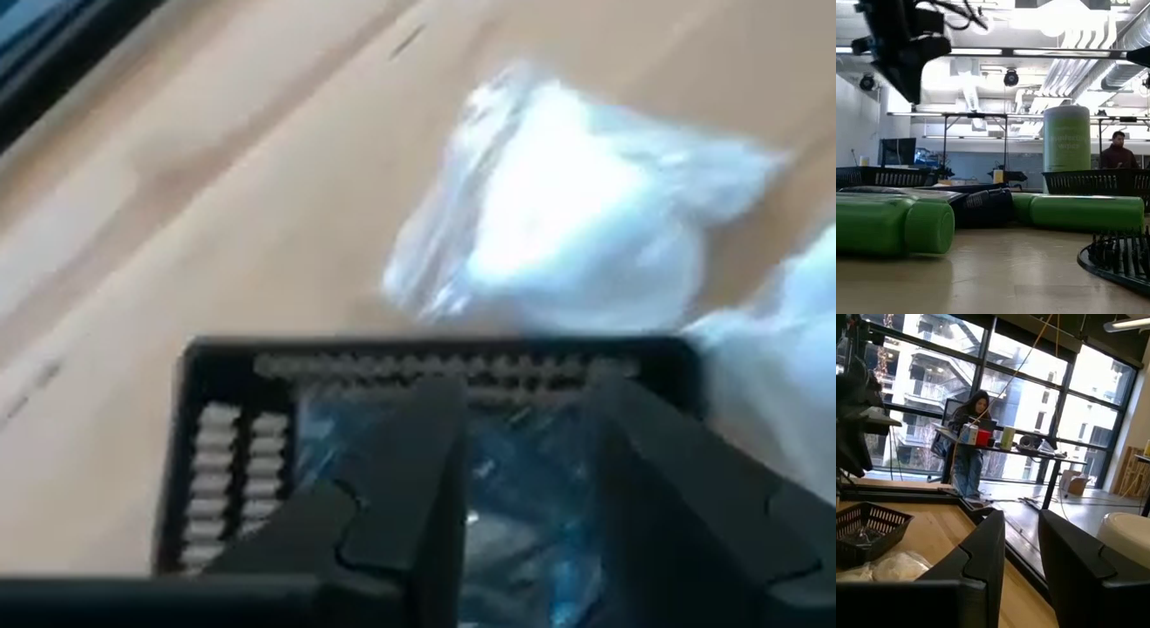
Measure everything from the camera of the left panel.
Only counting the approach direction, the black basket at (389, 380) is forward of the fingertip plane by 12 cm.
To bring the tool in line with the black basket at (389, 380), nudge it left.
